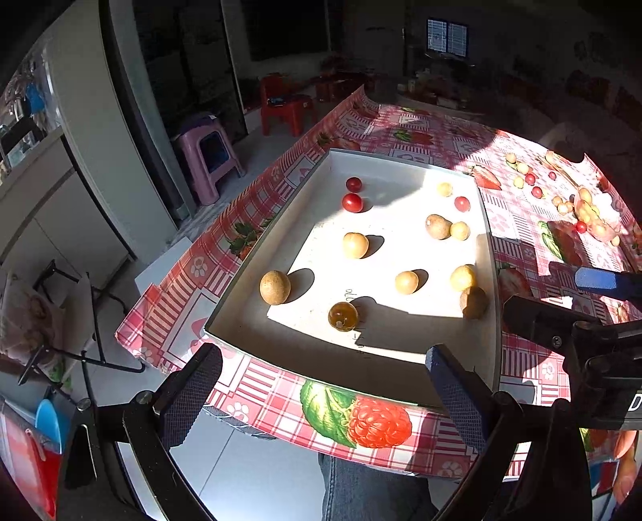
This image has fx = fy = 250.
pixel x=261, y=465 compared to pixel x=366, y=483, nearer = pixel x=366, y=483
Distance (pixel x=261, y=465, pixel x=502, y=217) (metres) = 0.841
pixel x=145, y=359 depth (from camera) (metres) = 0.153
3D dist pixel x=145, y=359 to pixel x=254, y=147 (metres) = 1.965
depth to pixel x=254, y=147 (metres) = 1.743
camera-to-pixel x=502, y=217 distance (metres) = 0.273
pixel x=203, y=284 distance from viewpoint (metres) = 0.208
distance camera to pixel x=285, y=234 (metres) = 0.261
